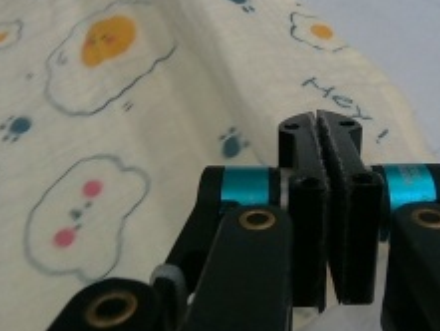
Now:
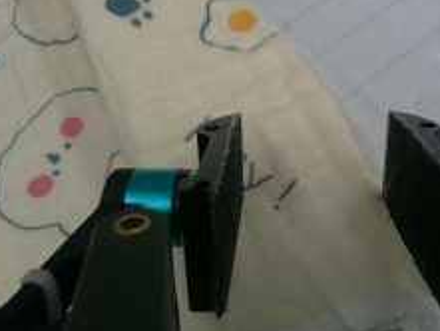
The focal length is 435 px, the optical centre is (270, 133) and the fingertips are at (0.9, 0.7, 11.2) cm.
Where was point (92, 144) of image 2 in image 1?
[109, 204]
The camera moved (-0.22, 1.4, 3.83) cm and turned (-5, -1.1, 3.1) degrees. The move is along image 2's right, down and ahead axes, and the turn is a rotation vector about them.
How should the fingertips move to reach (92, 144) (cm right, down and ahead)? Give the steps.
In image 1: (109, 204)
Lens distortion: small
With the camera's turn undone = (109, 204) rotated by (5, 1.1, -3.1) degrees = (123, 173)
Shift in x = 123 - 92 = 31 px
Pixels from centre = 123 - 270 = -147 px
Depth = (focal length × move right - pixels from centre × move ahead) / shift = (435 × (-0.22) - (-147) × 3.83) / 31 = (-95.7 - (-563.01)) / 31 = 467.31 / 31 = 15.1 cm
Right of the camera = (x - centre x) × depth / focal length = (92 - 270) × 15.1 / 435 = -6.2 cm
Down from the camera = (y - centre y) × depth / focal length = (144 - 133) × 15.1 / 435 = 0.4 cm
Offset = (right, down, depth) - fingertips = (-6.2, 0.4, 15.1) - (0.9, 0.7, 11.2) = (-7.1, -0.3, 3.9) cm
Between the fingers? no
